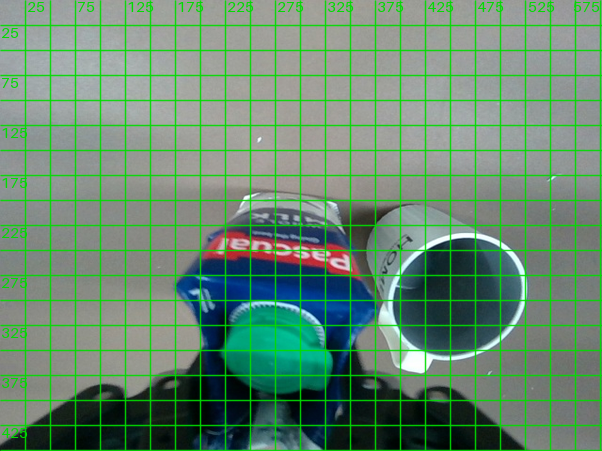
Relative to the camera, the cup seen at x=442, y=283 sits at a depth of 0.289 m.
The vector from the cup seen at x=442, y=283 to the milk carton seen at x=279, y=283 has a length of 0.210 m.
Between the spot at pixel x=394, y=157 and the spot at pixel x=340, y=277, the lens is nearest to the spot at pixel x=340, y=277.
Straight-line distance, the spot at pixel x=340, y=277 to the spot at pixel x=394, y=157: 0.182 m.
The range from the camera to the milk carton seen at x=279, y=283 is 0.118 m.
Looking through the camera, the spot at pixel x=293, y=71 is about 0.268 m away.
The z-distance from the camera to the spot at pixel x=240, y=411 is 0.125 m.
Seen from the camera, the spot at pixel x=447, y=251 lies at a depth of 0.289 m.
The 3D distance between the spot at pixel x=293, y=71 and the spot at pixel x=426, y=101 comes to 0.102 m.
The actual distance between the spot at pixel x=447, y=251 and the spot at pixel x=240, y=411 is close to 0.218 m.
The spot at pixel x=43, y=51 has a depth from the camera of 0.265 m.
